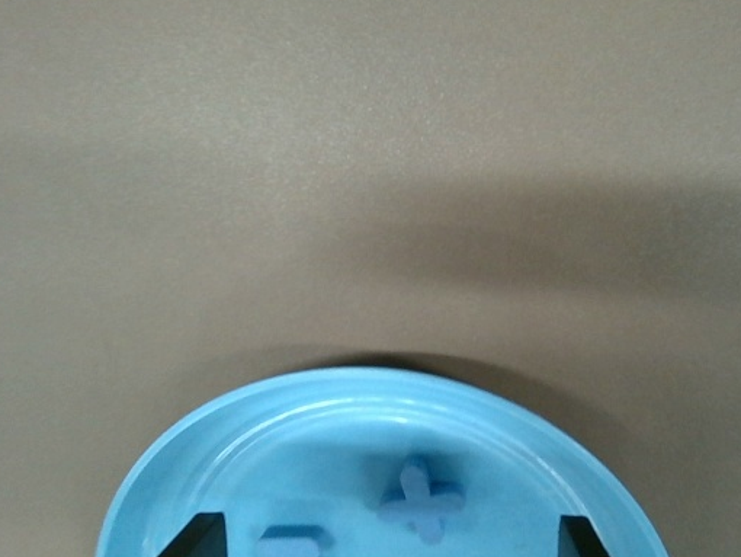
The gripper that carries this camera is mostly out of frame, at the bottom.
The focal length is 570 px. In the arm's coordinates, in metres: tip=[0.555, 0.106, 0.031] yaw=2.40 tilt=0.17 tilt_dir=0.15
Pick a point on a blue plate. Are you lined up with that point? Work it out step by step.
Blue plate: pixel (298, 450)
Spot straight below the gripper: (405, 500)
Error right in the picture ≈ -0.037 m
Error up in the picture ≈ 0.015 m
Picture right, in the arm's axes = (cos(yaw), sin(yaw)) = (cos(2.40), sin(2.40)) = (-0.737, 0.675)
Picture up, in the arm's axes = (-sin(yaw), cos(yaw)) = (-0.675, -0.737)
Move = error right × picture right + error up × picture up = -0.037 × (-0.737, 0.675) + 0.015 × (-0.675, -0.737) = (0.017, -0.036) m
New position = tip + move = (0.555, 0.106) + (0.017, -0.036) = (0.572, 0.070) m
Length of the move = √(0.017² + (-0.036)²) = 0.040 m
Lined up (within 0.02 m)? 0.040 ≥ 0.02, so no
